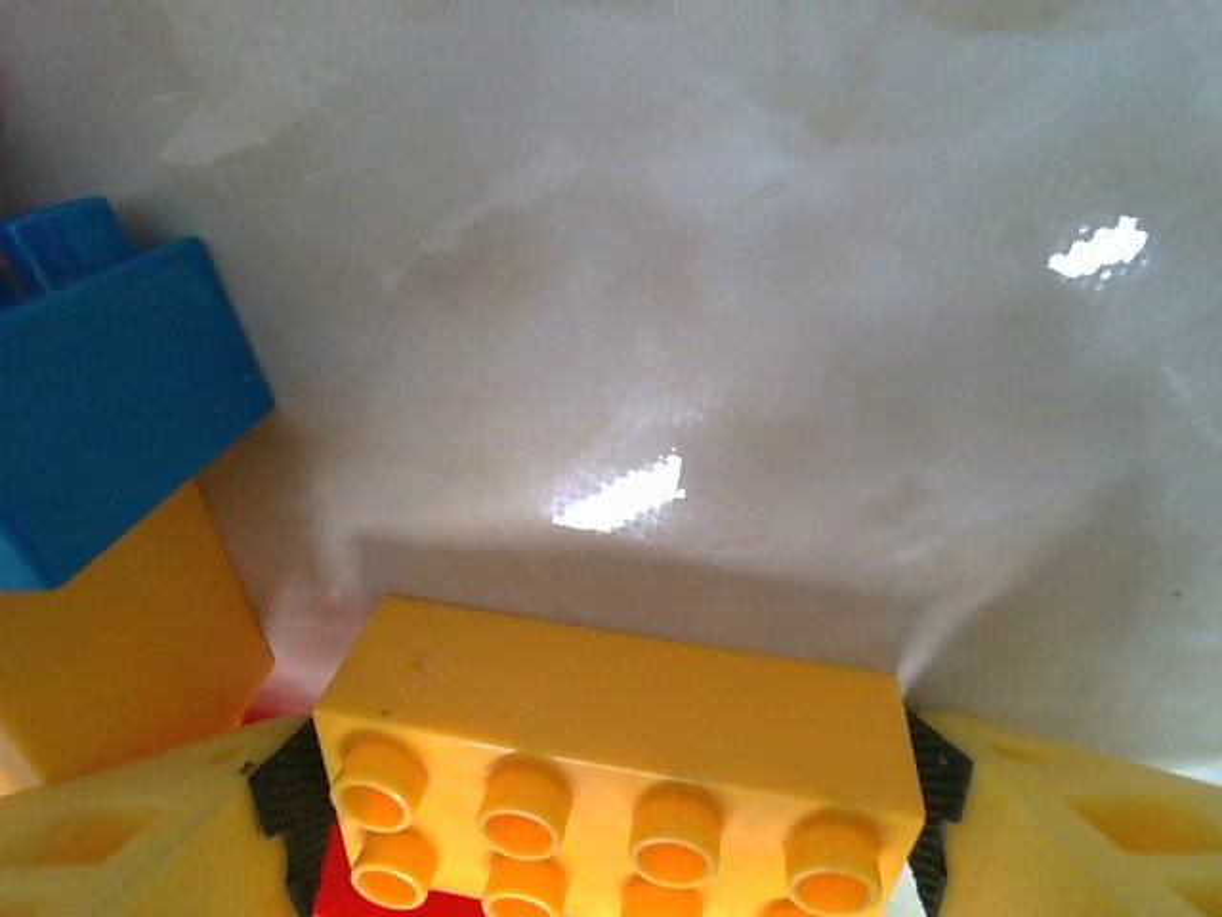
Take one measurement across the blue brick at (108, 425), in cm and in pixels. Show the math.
Physical span ≈ 2.0 cm
Endpoints: (51, 291), (145, 512)
Span in the image = √((145 − 51)² + (512 − 291)²) = 240 px
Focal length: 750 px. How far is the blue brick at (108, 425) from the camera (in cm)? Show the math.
Depth = focal length × physical span / span in the image = 750 × 2.0 / 240 = 6.2 cm
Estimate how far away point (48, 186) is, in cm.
7.4
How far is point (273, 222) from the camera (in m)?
0.07
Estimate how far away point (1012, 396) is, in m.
0.07
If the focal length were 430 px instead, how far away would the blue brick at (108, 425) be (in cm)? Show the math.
Depth = focal length × physical span / span in the image = 430 × 2.0 / 240 = 3.6 cm
